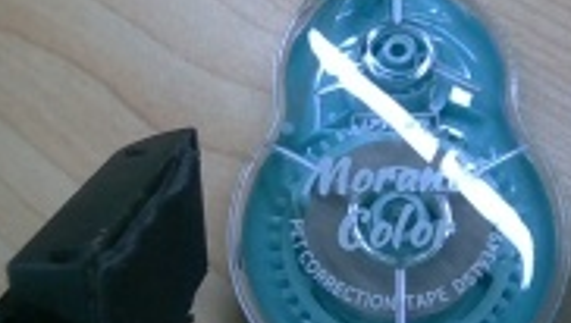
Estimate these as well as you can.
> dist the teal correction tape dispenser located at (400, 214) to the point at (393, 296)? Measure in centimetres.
1.2 cm
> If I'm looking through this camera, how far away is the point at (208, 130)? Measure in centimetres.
12.7 cm
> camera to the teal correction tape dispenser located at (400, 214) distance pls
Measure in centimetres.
9.9 cm
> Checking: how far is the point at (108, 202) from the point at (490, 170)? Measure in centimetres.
5.8 cm
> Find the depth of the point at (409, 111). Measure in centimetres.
11.0 cm
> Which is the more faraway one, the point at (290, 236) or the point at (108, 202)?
the point at (290, 236)
